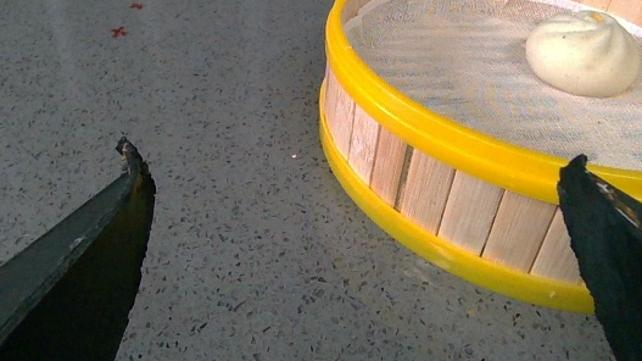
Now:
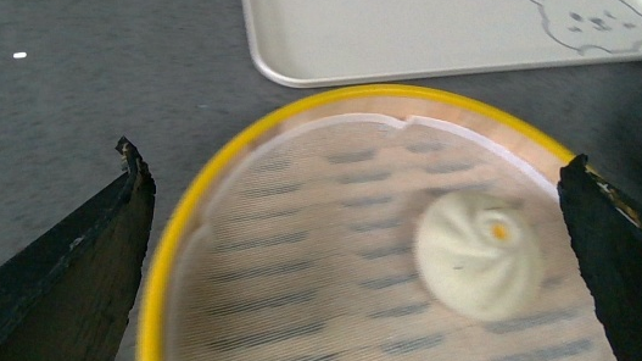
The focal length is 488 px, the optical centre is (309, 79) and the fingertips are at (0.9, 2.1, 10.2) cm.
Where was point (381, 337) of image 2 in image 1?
[504, 95]
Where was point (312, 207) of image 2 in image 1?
[437, 38]
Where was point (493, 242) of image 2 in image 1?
[592, 21]
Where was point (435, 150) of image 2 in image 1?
[536, 18]
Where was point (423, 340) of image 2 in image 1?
[539, 100]
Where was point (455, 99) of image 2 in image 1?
out of view
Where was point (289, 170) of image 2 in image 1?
[416, 20]
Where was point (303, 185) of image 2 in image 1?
[429, 29]
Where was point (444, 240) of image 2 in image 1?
[549, 27]
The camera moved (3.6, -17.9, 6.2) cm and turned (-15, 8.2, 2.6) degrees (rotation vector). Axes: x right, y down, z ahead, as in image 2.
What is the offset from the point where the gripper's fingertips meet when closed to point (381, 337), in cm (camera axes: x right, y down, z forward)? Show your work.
Same point in image 1: (504, 95)
Lens distortion: small
With the camera's turn undone = (504, 95) rotated by (15, -8.2, -2.6) degrees = (428, -40)
Disparity in y = -40 − 337 = -377 px
Pixels from centre = -40 − 79 = -119 px
Depth = (focal length × move down − pixels from centre × move ahead) ÷ disparity = (488 × (-17.9) − (-119) × 6.2) ÷ (-377) = (-8735.2 − (-737.8)) ÷ (-377) = -7997.4 ÷ (-377) = 21.2 cm
Right of the camera = (x − centre x) × depth ÷ focal length = (381 − 309) × 21.2 ÷ 488 = 3.1 cm
Down from the camera = (y − centre y) × depth ÷ focal length = (337 − 79) × 21.2 ÷ 488 = 11.2 cm
From the fingertips = (right, down, depth) − fingertips = (3.1, 11.2, 21.2) − (0.9, 2.1, 10.2) = (2.2, 9.1, 11.0) cm
Is that point where the fingertips would close? no
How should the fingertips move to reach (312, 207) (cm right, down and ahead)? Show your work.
Same point in image 1: (437, 38)
Lens distortion: small
With the camera's turn undone = (437, 38) rotated by (15, -8.2, -2.6) degrees = (365, -98)
Disparity in y = -98 − 207 = -305 px
Pixels from centre = -98 − 79 = -177 px
Depth = (focal length × move down − pixels from centre × move ahead) ÷ disparity = (488 × (-17.9) − (-177) × 6.2) ÷ (-305) = (-8735.2 − (-1097.4)) ÷ (-305) = -7637.8 ÷ (-305) = 25.0 cm
Right of the camera = (x − centre x) × depth ÷ focal length = (312 − 309) × 25.0 ÷ 488 = 0.2 cm
Down from the camera = (y − centre y) × depth ÷ focal length = (207 − 79) × 25.0 ÷ 488 = 6.6 cm
From the fingertips = (right, down, depth) − fingertips = (0.2, 6.6, 25.0) − (0.9, 2.1, 10.2) = (-0.7, 4.5, 14.8) cm
Is that point where the fingertips would close? no
